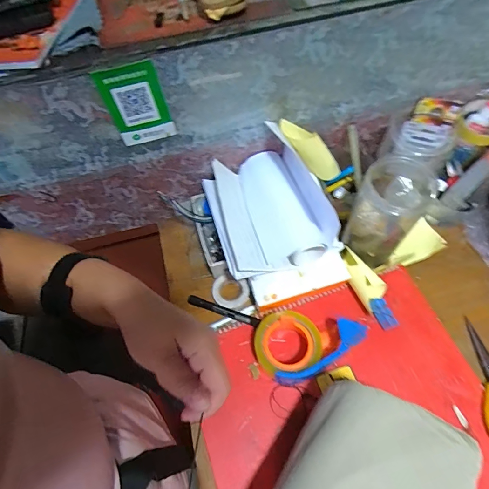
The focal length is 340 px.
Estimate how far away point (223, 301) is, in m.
0.60
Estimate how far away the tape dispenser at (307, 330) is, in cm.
52.4
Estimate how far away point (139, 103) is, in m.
0.48
